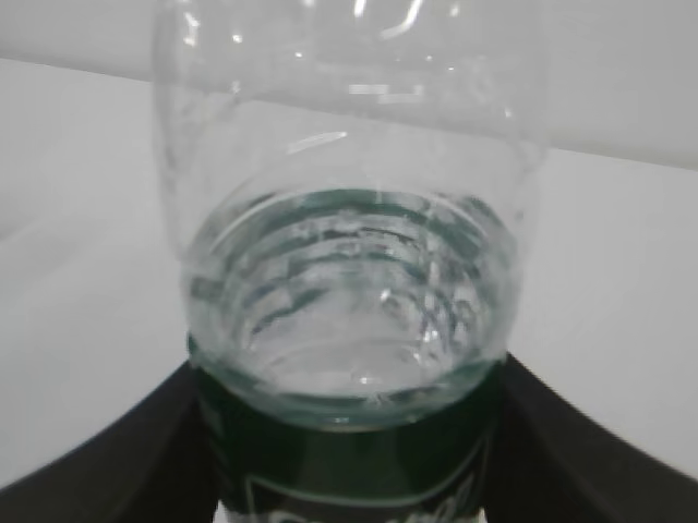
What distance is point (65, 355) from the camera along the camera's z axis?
292 millimetres

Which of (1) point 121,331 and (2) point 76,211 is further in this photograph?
(2) point 76,211

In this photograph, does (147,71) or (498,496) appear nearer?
(498,496)

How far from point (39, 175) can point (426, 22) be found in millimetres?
351

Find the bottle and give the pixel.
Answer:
(350, 274)

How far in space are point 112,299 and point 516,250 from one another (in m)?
0.256

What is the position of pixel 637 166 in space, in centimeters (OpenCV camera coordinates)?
(23.3, -6.2, 43.9)

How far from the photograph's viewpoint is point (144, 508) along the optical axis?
6.7 cm

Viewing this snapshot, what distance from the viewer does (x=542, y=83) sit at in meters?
0.451

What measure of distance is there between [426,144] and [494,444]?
1.229 feet

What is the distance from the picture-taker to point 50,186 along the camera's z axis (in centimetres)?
44.4

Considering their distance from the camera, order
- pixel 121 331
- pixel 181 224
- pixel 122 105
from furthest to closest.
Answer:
pixel 122 105, pixel 181 224, pixel 121 331

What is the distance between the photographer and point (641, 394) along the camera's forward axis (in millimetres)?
257

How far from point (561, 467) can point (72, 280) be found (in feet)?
1.126

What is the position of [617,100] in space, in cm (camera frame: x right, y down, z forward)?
(21.7, -11.5, 44.0)

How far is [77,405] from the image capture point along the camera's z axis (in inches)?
10.42

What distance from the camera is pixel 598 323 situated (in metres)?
0.296

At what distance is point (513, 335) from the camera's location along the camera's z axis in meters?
0.293
